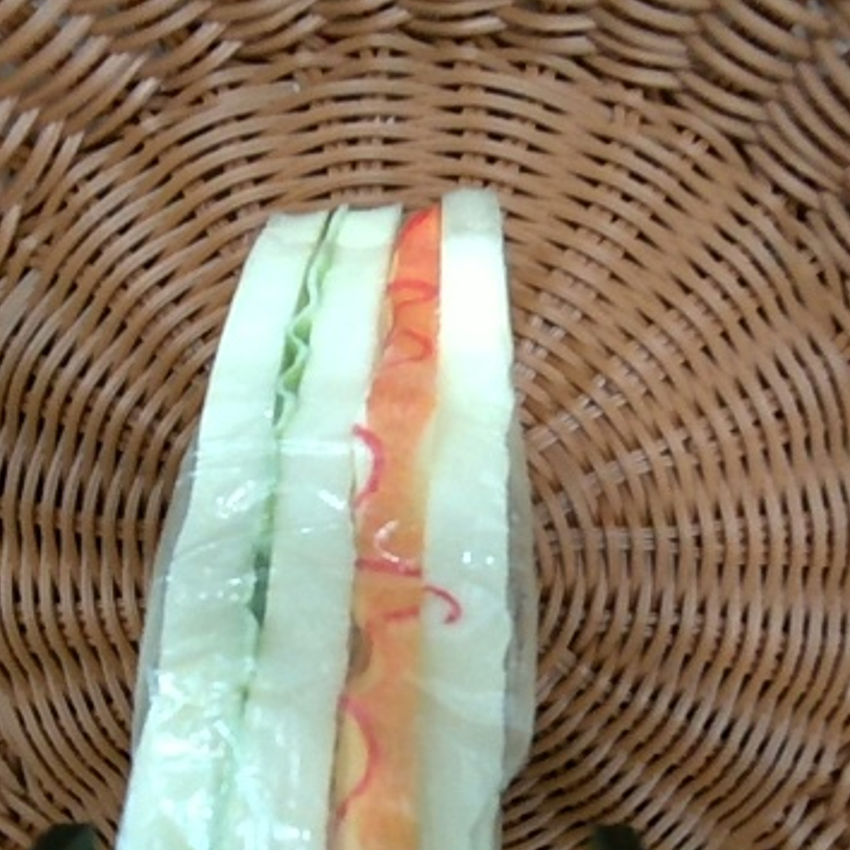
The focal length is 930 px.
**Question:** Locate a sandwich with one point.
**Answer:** (x=342, y=683)

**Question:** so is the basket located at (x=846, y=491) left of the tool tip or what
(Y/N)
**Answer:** N.

